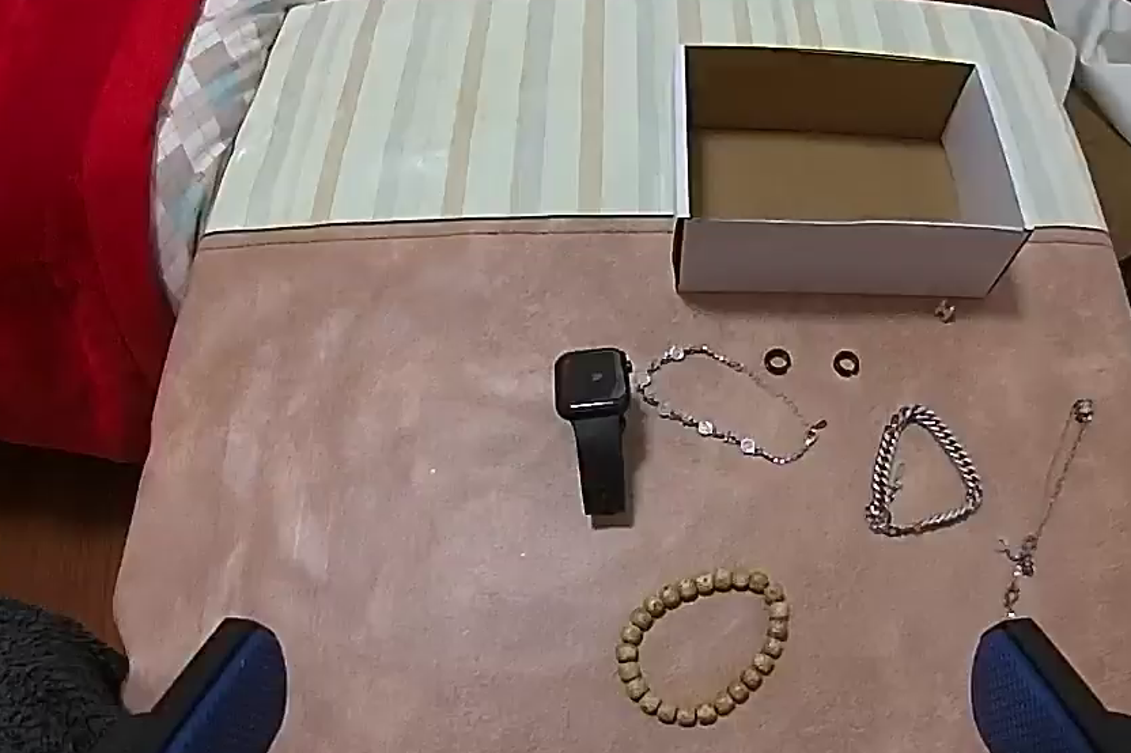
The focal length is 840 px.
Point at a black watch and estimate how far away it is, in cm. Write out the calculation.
Location: (592, 381)
Endpoints: (592, 348), (592, 515)
Size in pixels = 515 - 348 = 167 px
Actual size ≈ 7.7 cm
Distance = focal length * actual size / size in pixels = 840 * 7.7 / 167 = 38.7 cm
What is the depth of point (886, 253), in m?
0.41
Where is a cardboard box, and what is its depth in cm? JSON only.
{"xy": [825, 171], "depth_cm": 47.8}
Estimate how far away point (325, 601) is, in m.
0.38
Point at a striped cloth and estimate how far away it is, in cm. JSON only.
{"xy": [479, 98], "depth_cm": 50.7}
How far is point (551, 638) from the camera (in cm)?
37.3
